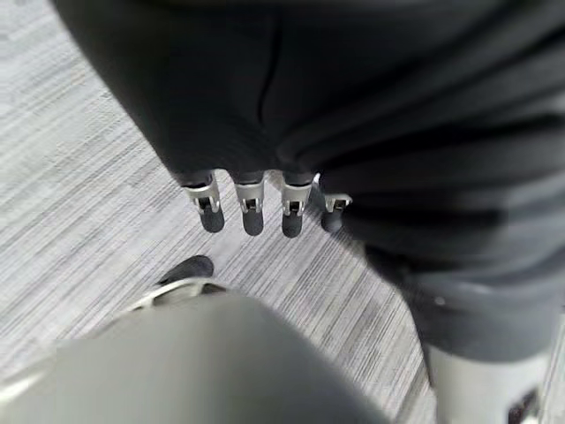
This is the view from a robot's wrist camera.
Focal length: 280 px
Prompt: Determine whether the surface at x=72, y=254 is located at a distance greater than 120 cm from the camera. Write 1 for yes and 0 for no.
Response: 0

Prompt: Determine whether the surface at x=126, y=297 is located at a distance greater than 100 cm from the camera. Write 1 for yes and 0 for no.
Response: 0

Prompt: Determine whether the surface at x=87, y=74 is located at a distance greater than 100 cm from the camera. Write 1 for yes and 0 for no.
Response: 0

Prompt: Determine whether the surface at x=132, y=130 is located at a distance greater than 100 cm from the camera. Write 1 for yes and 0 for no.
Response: 0

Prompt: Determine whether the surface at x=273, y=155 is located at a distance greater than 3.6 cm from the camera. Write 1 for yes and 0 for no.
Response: 1

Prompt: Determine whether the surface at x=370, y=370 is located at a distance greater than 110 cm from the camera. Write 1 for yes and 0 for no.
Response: 0

